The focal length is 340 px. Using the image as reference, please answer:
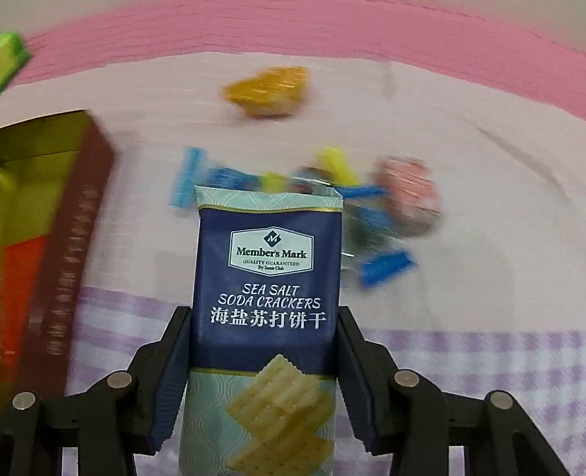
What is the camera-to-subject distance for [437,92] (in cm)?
26.8

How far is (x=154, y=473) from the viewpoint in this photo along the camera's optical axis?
0.493 ft

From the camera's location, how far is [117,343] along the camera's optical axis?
0.604 feet

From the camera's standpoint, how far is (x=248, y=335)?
0.340 feet

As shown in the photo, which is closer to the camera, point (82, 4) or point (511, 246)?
point (511, 246)

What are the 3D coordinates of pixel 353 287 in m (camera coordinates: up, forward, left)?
(-0.030, 0.199, -0.037)

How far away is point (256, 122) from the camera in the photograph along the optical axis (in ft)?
0.837

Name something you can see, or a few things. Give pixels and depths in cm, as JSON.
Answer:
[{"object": "sea salt soda cracker packet", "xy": [267, 322], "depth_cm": 10.6}]

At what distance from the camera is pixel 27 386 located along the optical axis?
0.439 ft

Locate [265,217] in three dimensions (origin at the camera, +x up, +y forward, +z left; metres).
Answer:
(0.007, 0.117, 0.009)

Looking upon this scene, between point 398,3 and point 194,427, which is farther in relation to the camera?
point 398,3

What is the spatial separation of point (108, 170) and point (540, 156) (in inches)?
14.65

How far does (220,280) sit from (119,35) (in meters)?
0.405

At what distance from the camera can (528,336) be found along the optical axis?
0.179 meters

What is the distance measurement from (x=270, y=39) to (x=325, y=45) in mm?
58

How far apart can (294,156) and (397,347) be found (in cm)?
14.8

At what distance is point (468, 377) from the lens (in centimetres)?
17.3
